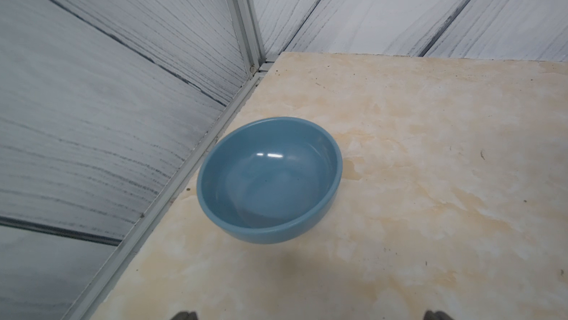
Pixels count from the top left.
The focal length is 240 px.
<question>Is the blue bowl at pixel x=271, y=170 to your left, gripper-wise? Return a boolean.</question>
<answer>true</answer>
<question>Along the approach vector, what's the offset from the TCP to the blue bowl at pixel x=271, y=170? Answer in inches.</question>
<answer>5.9 inches</answer>
